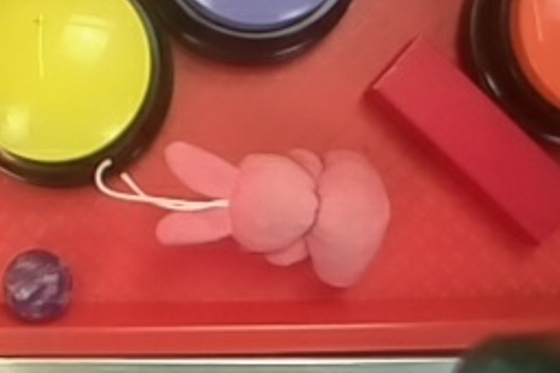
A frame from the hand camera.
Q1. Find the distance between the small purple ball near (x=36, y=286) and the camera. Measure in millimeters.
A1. About 266 millimeters.

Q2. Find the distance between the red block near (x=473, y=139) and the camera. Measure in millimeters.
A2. About 276 millimeters.

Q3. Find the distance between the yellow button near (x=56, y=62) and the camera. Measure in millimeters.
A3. About 251 millimeters.

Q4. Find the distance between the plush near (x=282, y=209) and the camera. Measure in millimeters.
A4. About 249 millimeters.

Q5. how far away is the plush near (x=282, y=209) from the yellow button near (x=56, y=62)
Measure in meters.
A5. About 0.093 meters.

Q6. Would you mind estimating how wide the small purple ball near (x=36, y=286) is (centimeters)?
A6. About 2.5 centimeters.

